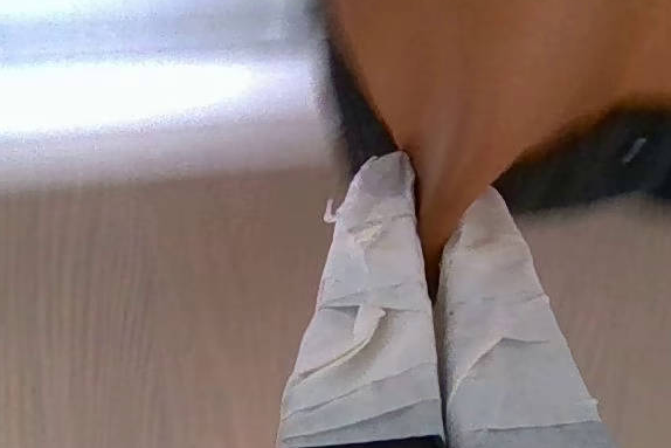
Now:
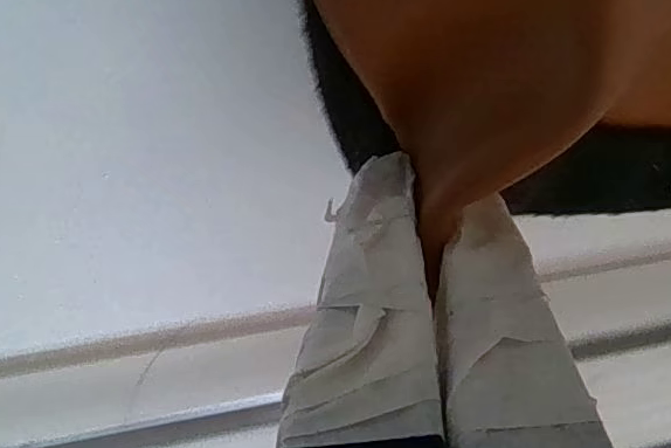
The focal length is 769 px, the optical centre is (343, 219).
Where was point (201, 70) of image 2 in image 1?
out of view
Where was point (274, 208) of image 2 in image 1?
out of view
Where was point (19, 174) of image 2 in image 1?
out of view
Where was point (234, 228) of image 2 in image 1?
out of view
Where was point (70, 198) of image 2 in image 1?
out of view
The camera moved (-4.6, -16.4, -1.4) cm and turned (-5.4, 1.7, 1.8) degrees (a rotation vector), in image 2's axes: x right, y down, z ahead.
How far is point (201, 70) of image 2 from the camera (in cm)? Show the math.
In image 1: out of view, so can't triangulate
Depth ≈ 19.5 cm
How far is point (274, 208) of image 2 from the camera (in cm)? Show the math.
In image 1: out of view, so can't triangulate
Depth ≈ 21.1 cm
